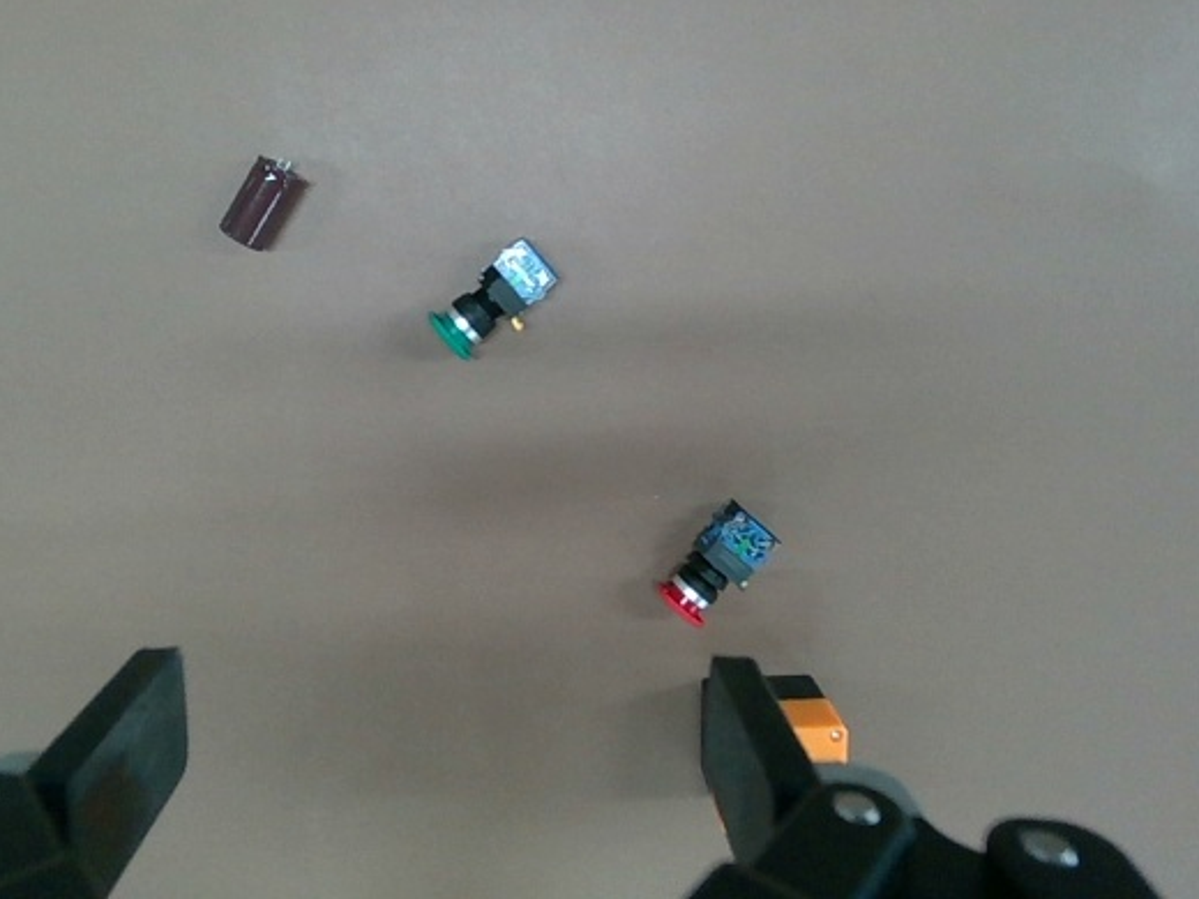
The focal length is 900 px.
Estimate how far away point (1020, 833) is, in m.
0.097
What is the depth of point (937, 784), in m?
0.612
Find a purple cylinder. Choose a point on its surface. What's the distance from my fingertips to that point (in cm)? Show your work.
Where the fingertips would meet: at (454, 674), depth ~ 16.4 cm
Purple cylinder: at (264, 201), depth ~ 53.1 cm
Ahead = object depth - fingertip depth = 53.1 - 16.4 = 36.7 cm
Right of the fingertips ~ -13.8 cm
Down from the fingertips ~ -14.8 cm
Distance = sqrt(ahead**2 + right**2 + down**2) = sqrt(36.7**2 + (-13.8)**2 + (-14.8)**2) = 41.9 cm
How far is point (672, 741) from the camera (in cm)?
60.9
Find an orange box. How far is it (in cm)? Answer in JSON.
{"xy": [819, 724], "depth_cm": 54.7}
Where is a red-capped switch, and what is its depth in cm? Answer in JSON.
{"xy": [715, 570], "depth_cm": 56.7}
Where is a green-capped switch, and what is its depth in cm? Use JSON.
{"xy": [489, 305], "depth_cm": 54.2}
